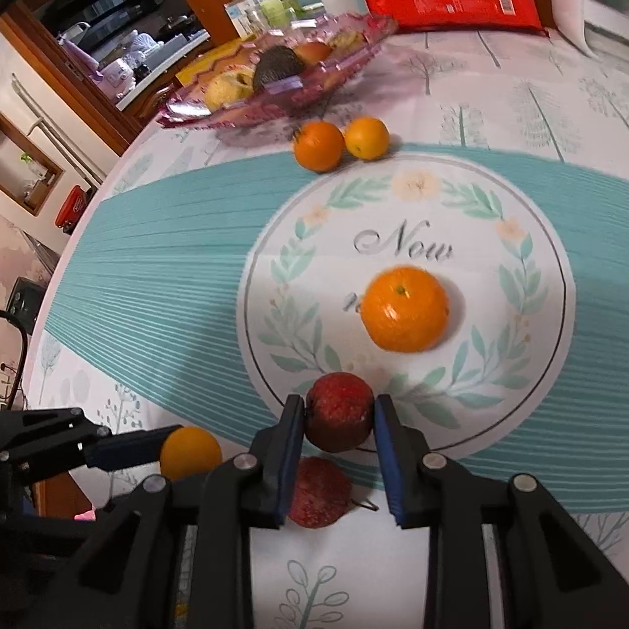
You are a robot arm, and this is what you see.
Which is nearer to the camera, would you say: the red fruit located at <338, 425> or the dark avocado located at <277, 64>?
That's the red fruit.
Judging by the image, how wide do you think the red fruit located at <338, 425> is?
Around 0.026 metres across.
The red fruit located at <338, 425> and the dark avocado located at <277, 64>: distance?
My estimate is 0.292 metres.
